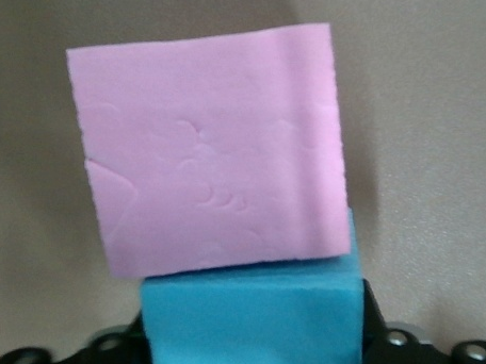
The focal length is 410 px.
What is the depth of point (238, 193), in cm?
10.3
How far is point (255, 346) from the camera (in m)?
0.110
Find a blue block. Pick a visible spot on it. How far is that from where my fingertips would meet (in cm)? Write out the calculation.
Where the fingertips would meet: at (264, 296), depth: about 16.4 cm
Blue block: at (263, 331), depth: about 10.9 cm
Forward = object depth - fingertip depth = 10.9 - 16.4 = -5.5 cm
Right of the fingertips: about 0.4 cm
Down from the fingertips: about -1.1 cm
Straight-line distance = sqrt(forward^2 + right^2 + down^2) = sqrt((-5.5)^2 + 0.4^2 + (-1.1)^2) = 5.6 cm
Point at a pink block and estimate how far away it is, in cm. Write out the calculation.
Location: (211, 134)
Opposite edges: (86, 165), (340, 138)
Size in the image = sqrt((340 - 86)^2 + (165 - 138)^2) = 255 px
Physical size: about 6.3 cm
Distance = focal length * physical size / size in the image = 410 * 6.3 / 255 = 10.1 cm
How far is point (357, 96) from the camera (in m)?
0.158
